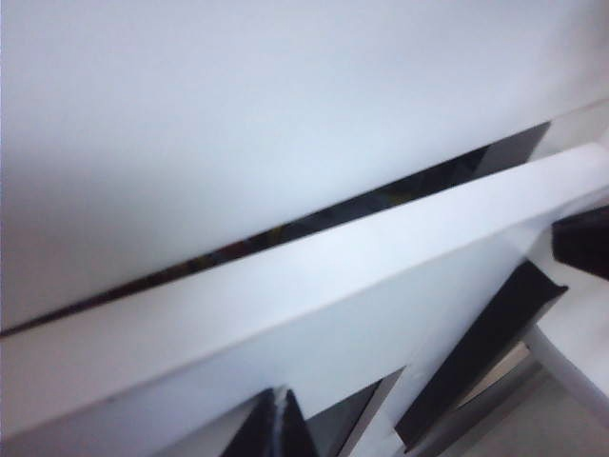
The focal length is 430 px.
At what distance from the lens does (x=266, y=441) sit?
0.079 meters

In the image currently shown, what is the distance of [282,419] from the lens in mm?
84

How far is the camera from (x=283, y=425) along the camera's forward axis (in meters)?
0.082

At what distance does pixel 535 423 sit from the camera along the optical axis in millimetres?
595

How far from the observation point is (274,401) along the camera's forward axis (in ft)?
0.292

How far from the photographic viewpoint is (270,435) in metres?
0.080

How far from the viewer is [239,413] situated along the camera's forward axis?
10.4cm
